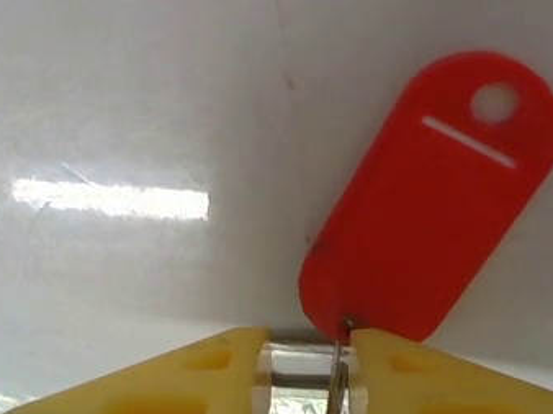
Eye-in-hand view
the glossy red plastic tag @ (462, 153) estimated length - 4.4 centimetres
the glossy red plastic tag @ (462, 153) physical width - 2.1 centimetres
